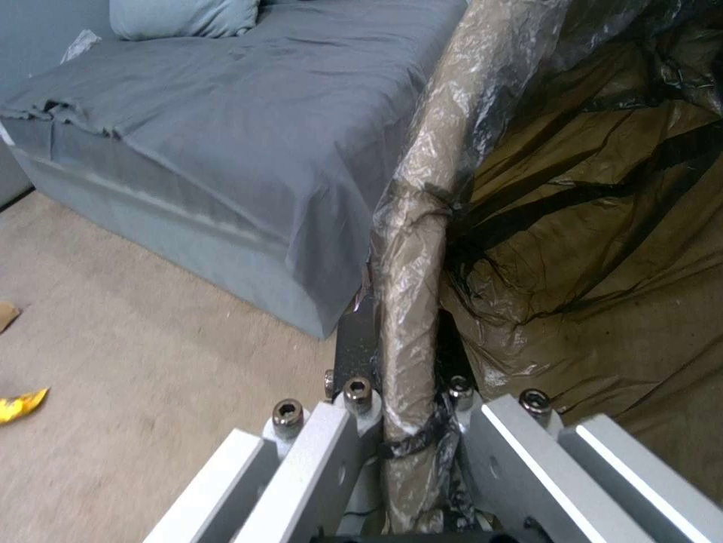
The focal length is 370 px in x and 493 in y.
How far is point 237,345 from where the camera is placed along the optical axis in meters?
0.686

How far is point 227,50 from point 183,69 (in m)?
0.103

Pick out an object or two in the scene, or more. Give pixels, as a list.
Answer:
- thin bag liner [410, 249]

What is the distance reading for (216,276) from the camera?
0.758 metres

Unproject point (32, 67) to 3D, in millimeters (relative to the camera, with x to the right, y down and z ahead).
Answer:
(-972, -475, 1096)

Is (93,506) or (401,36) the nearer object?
(93,506)

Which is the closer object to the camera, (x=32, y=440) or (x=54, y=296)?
(x=32, y=440)

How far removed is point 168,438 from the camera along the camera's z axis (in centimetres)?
58.8

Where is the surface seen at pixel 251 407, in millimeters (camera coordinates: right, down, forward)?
(-170, 158, 594)

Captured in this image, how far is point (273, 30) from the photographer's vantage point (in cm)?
85.5

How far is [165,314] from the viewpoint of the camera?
0.767 meters

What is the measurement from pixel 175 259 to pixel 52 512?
41.3cm

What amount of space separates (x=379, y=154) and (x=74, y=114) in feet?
2.053

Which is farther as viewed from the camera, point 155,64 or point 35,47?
point 35,47

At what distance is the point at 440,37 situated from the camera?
0.729 m

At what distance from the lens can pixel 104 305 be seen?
32.41 inches

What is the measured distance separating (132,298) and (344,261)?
56.6 cm

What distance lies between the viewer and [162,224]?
2.504ft
